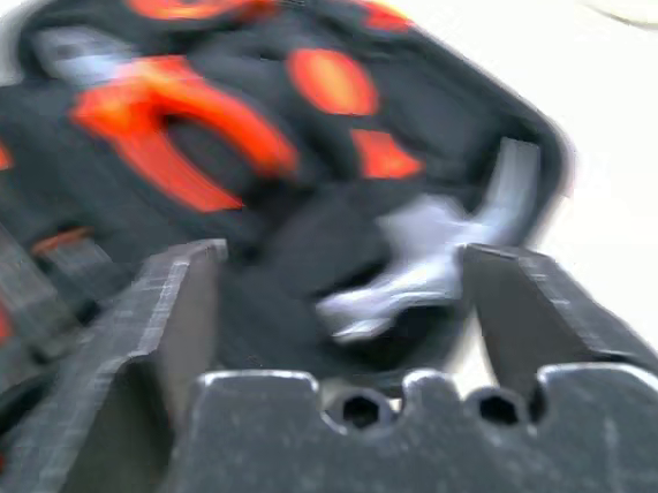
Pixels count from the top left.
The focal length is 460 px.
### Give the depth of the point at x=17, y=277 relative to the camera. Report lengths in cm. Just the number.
14.5

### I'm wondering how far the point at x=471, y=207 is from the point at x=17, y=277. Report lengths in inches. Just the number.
6.4

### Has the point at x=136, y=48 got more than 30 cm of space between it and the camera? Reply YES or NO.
NO.

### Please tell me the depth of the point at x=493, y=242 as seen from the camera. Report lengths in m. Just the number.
0.166

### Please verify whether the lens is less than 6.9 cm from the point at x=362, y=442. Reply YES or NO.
YES.

